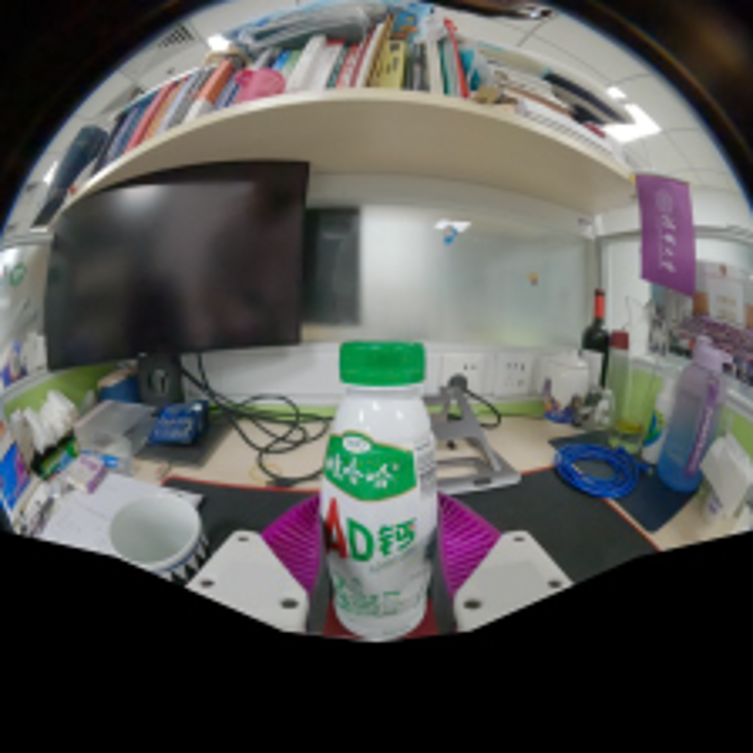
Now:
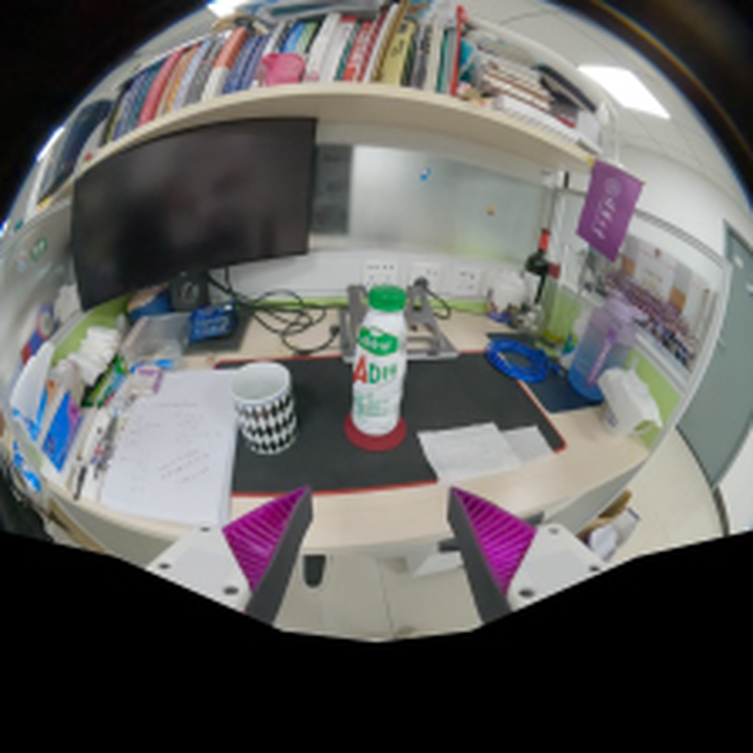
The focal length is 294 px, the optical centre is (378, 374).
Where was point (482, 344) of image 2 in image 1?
[548, 457]
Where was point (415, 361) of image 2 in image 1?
[455, 496]
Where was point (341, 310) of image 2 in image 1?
hidden
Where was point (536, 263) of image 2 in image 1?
[594, 337]
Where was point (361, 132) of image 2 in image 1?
[365, 184]
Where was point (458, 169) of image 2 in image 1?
[489, 226]
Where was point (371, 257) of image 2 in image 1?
hidden
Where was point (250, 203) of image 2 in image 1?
[225, 268]
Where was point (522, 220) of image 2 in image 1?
[570, 285]
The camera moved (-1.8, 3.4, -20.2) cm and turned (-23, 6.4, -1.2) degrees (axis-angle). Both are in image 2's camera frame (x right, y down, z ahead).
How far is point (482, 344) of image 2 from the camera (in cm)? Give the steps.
Same point in image 1: (548, 457)
Lens distortion: too large to triangulate
Depth ≈ 65.5 cm
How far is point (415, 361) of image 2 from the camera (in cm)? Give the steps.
Same point in image 1: (455, 496)
Lens distortion: too large to triangulate
Depth ≈ 57.0 cm
